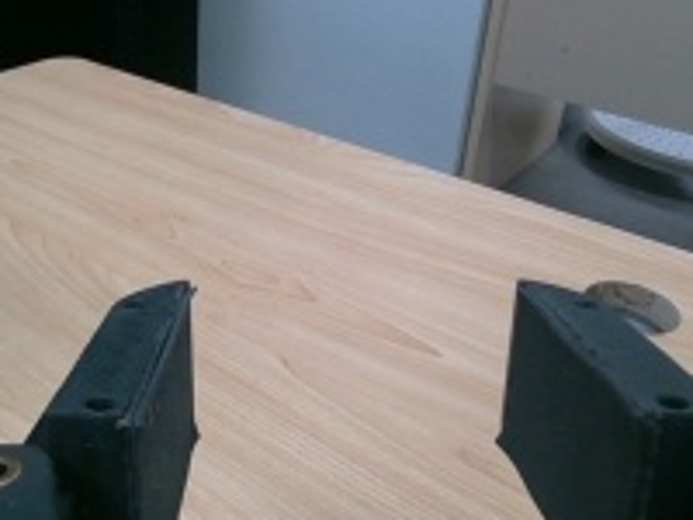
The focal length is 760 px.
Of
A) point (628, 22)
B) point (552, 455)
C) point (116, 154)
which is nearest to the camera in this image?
point (552, 455)

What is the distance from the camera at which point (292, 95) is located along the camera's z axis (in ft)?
6.042

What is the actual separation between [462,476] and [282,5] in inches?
63.34

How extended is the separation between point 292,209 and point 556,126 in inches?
69.57

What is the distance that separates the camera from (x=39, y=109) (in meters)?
0.586

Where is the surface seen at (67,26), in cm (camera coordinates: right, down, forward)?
(-63.6, -53.2, 168.7)

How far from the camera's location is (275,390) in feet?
1.079

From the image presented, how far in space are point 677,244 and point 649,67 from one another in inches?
18.19

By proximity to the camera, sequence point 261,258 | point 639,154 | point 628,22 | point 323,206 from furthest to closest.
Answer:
point 639,154 → point 628,22 → point 323,206 → point 261,258

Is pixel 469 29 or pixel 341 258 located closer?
pixel 341 258

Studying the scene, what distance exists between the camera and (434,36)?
1594mm

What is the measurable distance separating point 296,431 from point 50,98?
42.5 centimetres

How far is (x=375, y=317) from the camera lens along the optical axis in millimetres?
381

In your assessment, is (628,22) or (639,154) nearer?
(628,22)

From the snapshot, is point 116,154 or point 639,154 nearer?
point 116,154

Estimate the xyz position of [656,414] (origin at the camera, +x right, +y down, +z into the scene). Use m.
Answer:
(0.029, 0.014, 0.072)

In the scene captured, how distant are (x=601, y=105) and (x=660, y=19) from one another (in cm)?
18.5

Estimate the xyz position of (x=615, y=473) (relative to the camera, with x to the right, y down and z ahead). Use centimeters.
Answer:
(2.7, 2.2, 7.7)

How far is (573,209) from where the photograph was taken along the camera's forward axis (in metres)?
1.816

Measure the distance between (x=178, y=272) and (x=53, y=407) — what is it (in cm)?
33.7

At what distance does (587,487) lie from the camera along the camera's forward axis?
8.3cm

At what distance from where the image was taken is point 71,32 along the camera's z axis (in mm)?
1693

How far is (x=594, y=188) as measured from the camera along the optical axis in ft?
6.303
